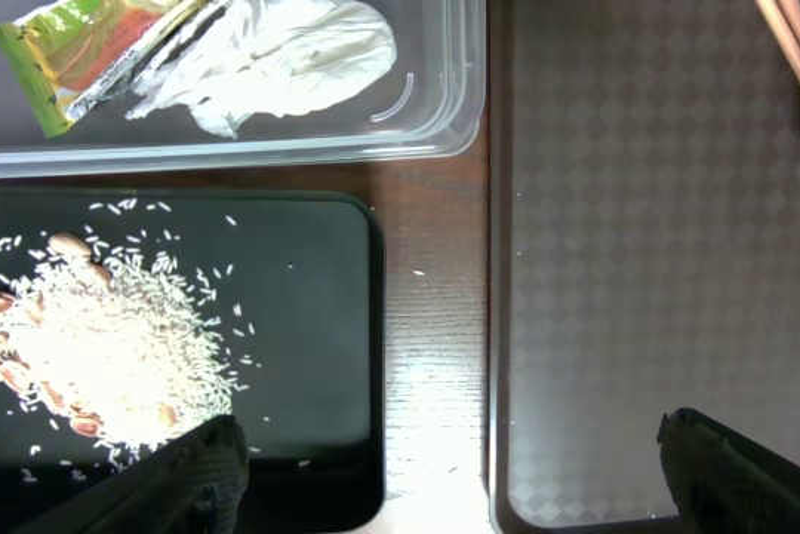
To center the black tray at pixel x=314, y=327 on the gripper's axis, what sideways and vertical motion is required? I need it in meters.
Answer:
left: 0.075, down: 0.077
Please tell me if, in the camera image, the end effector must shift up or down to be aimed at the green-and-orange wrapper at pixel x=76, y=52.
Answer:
up
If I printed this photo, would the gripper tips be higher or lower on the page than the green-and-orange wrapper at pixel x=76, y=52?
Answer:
lower
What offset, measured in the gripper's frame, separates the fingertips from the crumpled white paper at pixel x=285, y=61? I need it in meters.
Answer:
left: 0.073, up: 0.061, forward: 0.161
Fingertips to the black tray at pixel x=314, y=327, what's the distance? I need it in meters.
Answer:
0.192
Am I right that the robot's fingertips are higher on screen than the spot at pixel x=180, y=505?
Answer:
yes
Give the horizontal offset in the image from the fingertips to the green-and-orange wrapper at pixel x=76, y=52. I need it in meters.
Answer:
left: 0.160
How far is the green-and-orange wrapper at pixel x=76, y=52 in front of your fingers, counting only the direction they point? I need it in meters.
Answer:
0.153
